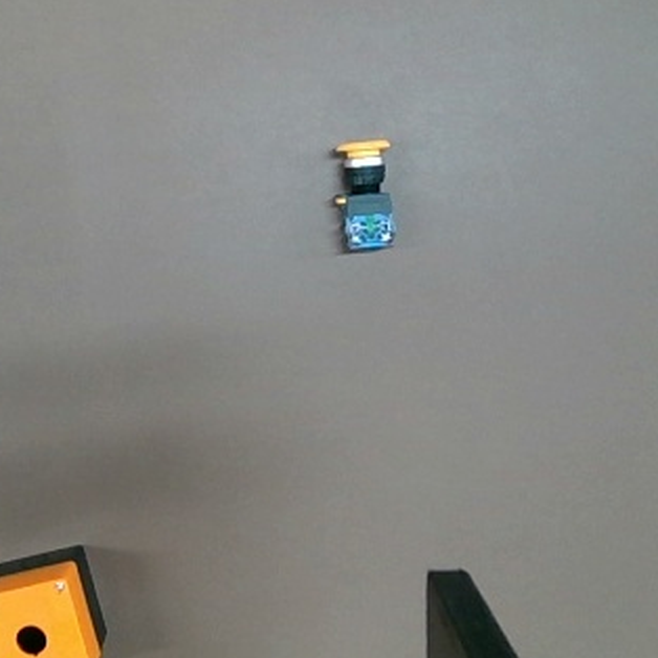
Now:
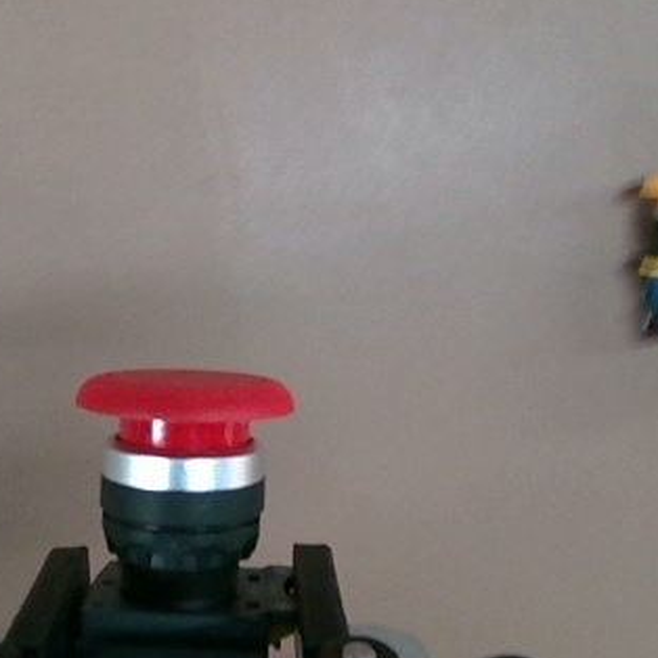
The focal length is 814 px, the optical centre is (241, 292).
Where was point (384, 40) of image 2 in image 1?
[176, 47]
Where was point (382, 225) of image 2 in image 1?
[171, 166]
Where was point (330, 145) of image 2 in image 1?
[139, 113]
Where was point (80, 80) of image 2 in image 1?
out of view
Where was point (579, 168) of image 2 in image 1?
[302, 135]
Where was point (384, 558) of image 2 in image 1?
[166, 385]
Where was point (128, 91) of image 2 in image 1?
[14, 73]
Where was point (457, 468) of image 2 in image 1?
[216, 328]
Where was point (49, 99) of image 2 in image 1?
out of view
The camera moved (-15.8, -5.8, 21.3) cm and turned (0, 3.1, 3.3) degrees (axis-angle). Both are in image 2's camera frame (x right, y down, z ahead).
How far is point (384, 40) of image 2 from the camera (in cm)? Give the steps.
Match in image 1: (176, 47)
Lens distortion: small
Without the rotation = (176, 47) rotated by (0, -3.1, -3.3) degrees = (117, 51)
Disparity in x = 117 - 384 = -267 px
Pixels from centre = 117 - 241 = -124 px
Depth = (focal length * move right - pixels from centre * move ahead) / disparity = (814 * (-15.8) - (-124) * 21.3) / (-267) = (-12861.2 - (-2641.2)) / (-267) = -10220 / (-267) = 38.3 cm
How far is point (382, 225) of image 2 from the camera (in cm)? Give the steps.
Match in image 1: (171, 166)
Lens distortion: small
Without the rotation = (171, 166) rotated by (0, -3.1, -3.3) degrees = (119, 171)
Disparity in x = 119 - 382 = -263 px
Pixels from centre = 119 - 241 = -122 px
Depth = (focal length * move right - pixels from centre * move ahead) / disparity = (814 * (-15.8) - (-122) * 21.3) / (-263) = (-12861.2 - (-2598.6)) / (-263) = -10262.6 / (-263) = 39.0 cm
